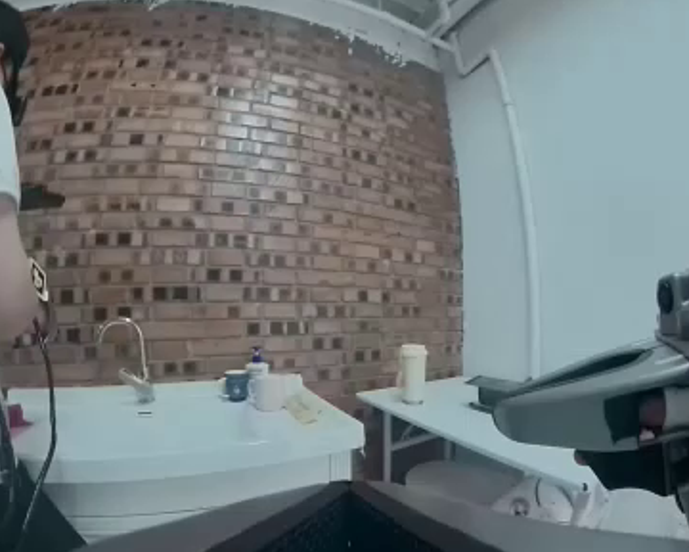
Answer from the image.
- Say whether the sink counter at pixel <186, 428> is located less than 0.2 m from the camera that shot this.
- no
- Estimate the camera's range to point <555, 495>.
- 0.446 m
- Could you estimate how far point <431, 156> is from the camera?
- 1.447 m
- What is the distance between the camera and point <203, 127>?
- 0.978 m
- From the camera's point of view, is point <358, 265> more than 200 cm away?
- no
